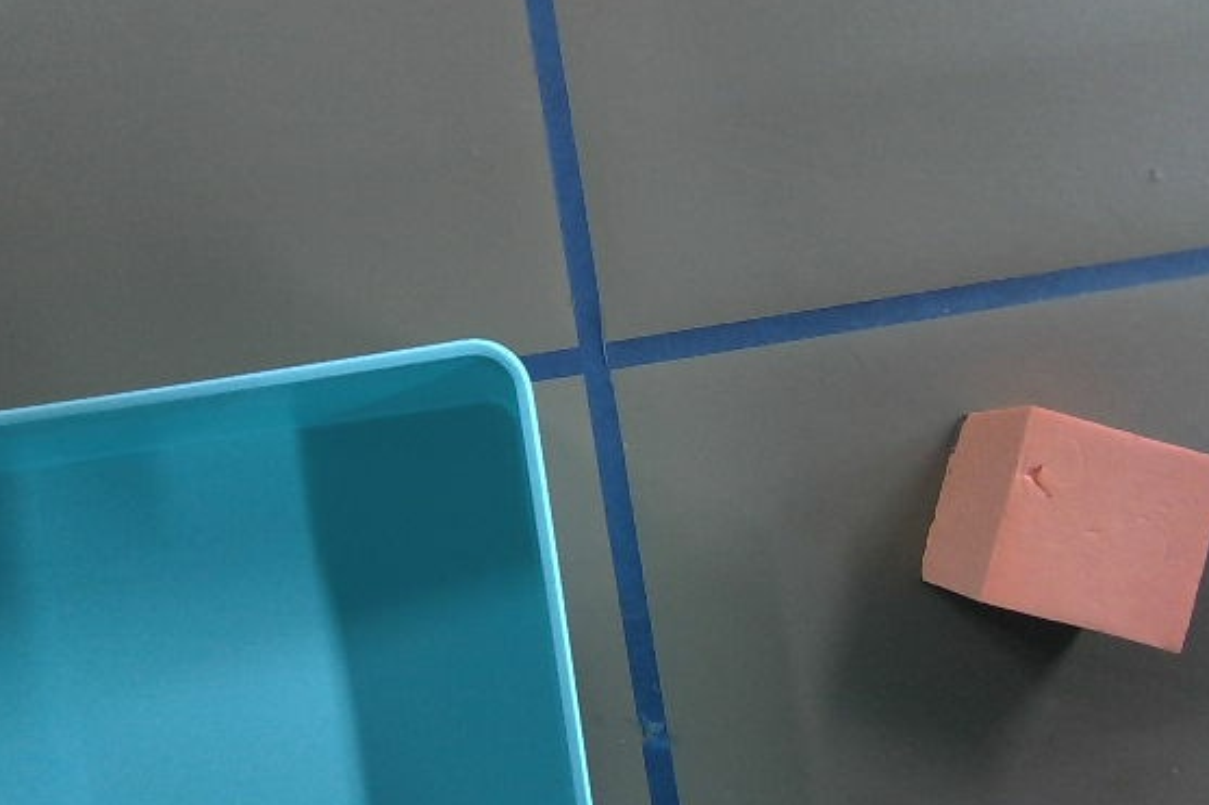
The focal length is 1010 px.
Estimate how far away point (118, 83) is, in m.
0.36
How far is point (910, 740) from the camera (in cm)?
36.0
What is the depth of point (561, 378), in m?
0.36
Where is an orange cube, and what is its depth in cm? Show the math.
Pixel: (1073, 519)
Edges: (1048, 617), (1100, 426)
Size in the image = sqrt((1100 - 1048)^2 + (617 - 426)^2) = 198 px
Actual size: about 5.9 cm
Distance = focal length * actual size / size in the image = 1010 * 5.9 / 198 = 30.1 cm
